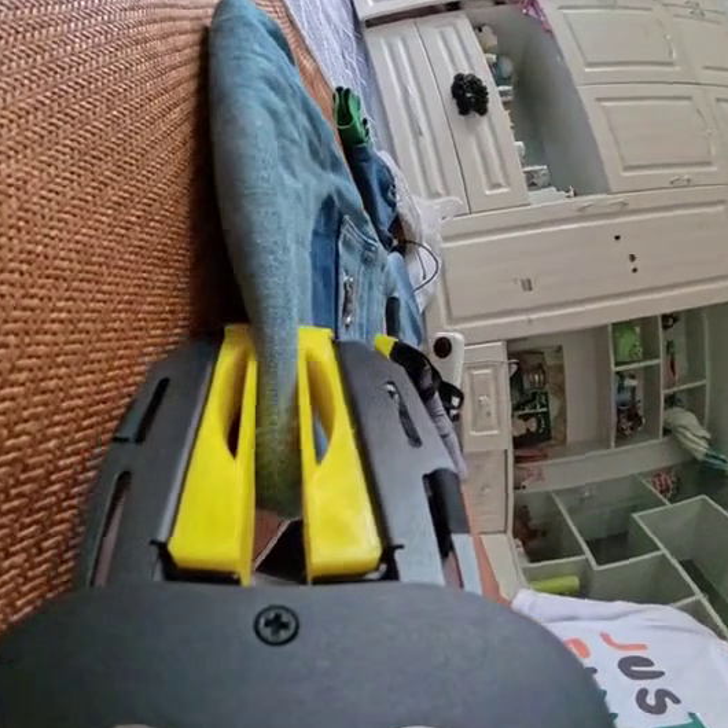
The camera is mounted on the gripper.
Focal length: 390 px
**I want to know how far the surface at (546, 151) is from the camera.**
288 centimetres

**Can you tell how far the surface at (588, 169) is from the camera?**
242 centimetres

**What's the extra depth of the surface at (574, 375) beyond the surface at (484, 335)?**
101 centimetres

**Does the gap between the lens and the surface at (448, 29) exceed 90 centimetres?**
Yep

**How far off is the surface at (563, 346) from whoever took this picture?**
347 centimetres

